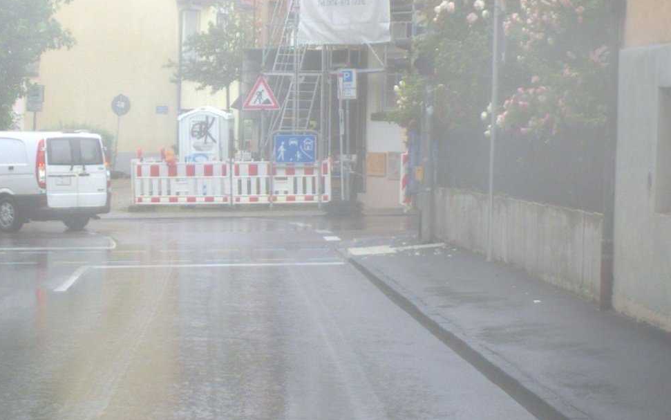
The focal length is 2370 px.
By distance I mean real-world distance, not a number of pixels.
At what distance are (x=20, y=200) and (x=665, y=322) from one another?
27.0m

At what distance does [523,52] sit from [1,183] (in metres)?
18.6

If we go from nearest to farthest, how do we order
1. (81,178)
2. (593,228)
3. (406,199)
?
(593,228), (81,178), (406,199)

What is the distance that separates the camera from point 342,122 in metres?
51.3

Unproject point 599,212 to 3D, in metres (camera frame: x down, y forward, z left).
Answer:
(0.03, 21.87, -2.43)

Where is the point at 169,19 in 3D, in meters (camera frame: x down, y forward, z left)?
(-6.13, 76.62, 5.37)

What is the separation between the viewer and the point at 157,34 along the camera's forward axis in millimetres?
76696

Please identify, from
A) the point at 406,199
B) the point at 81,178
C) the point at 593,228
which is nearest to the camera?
the point at 593,228

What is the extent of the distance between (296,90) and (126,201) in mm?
8215

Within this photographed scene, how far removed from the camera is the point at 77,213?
4340 centimetres

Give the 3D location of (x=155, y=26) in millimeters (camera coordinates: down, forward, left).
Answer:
(-5908, 76732, 5825)

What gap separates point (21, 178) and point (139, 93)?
1050 inches

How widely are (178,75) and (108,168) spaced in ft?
110

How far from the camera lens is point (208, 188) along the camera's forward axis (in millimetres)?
51318

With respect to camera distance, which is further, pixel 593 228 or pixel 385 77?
pixel 385 77

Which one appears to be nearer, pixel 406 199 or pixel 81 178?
pixel 81 178

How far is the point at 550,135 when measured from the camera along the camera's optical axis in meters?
24.7

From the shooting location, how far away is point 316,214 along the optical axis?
51.0 metres

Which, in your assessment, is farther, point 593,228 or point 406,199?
point 406,199

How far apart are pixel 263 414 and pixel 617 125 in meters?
30.8

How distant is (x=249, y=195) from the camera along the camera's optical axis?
51.0m

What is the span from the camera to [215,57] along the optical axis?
7920 centimetres

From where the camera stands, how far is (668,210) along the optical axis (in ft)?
59.4
